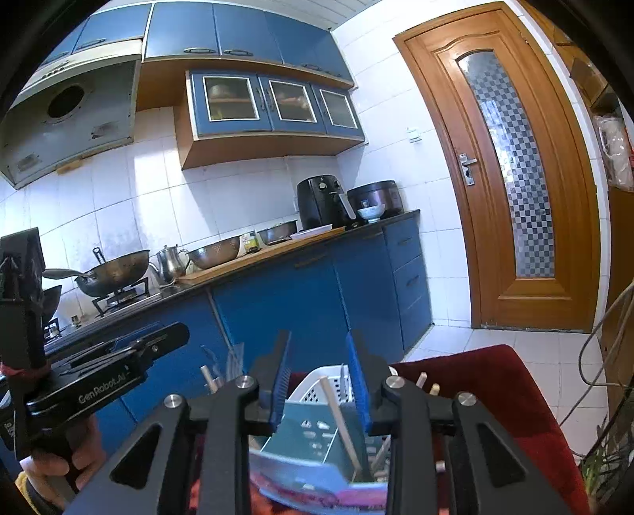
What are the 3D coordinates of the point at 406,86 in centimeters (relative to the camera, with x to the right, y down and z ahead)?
(54.4, -115.4, 108.4)

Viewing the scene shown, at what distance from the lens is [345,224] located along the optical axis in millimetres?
1209

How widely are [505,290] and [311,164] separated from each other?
1466mm

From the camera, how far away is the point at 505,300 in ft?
3.64

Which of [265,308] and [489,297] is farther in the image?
[489,297]

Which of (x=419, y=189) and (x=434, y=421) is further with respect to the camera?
(x=419, y=189)

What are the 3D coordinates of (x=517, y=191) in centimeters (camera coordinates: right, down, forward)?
(103.5, -43.3, 89.0)

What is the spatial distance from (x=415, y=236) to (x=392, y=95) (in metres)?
0.93

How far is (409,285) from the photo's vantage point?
131.6 centimetres

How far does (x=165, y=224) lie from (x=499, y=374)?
50.35 inches

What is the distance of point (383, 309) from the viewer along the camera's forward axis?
1.15m

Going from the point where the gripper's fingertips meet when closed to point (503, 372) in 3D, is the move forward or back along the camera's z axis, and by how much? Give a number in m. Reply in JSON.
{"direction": "forward", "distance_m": 0.160}

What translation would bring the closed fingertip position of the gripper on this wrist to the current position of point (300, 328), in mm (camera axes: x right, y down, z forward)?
(-62, 147, 699)

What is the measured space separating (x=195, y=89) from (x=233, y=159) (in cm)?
46.5

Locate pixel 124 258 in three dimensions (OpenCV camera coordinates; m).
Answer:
(-0.595, -0.052, 0.575)

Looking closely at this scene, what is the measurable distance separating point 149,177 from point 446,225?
1.62 meters

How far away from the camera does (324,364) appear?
0.90m

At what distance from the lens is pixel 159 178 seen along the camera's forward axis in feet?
3.04

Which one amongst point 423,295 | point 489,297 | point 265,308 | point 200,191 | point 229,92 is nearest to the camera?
point 265,308

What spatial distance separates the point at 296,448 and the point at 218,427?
21.7 cm

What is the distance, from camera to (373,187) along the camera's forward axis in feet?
4.24

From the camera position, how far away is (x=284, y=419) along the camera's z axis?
21.7 cm

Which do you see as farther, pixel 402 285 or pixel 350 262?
pixel 402 285

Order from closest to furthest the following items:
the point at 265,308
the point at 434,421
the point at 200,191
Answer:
the point at 434,421 → the point at 265,308 → the point at 200,191

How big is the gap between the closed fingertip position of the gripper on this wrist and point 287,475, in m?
0.13

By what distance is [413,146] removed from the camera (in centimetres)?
123.8

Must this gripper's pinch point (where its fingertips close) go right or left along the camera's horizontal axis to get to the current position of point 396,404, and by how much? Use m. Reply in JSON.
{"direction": "right", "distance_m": 0.025}
